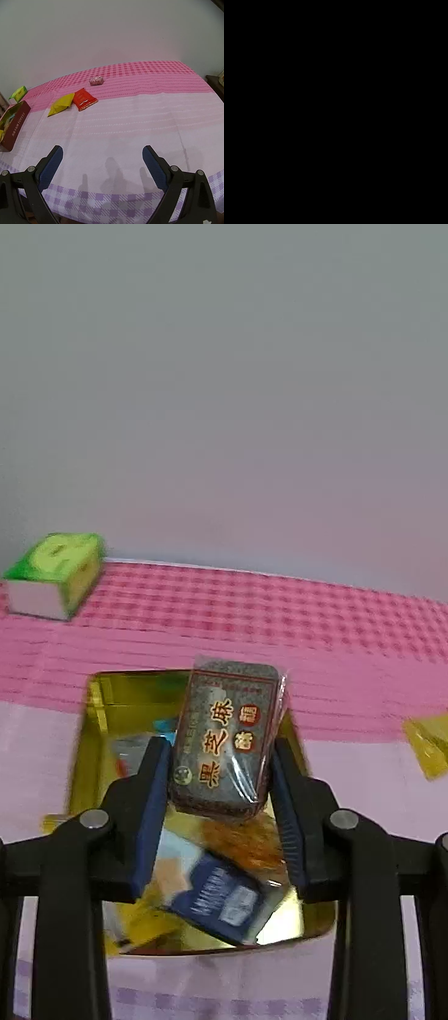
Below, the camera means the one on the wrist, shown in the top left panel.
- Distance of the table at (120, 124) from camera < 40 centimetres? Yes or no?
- Yes.
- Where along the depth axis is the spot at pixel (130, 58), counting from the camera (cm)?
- From where the picture was taken, the spot at pixel (130, 58) is about 48.4 centimetres away.
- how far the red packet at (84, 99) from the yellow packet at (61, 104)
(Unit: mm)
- The Euclidean distance from the red packet at (84, 99) to the yellow packet at (61, 104) measures 74 millimetres.
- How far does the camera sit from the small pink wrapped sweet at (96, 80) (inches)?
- Relative to the camera, the small pink wrapped sweet at (96, 80) sits at a depth of 14.4 inches.
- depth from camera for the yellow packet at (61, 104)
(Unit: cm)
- Along the camera's viewing axis, the yellow packet at (61, 104) is 30.0 centimetres out.
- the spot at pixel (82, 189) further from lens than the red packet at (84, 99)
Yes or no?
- No.
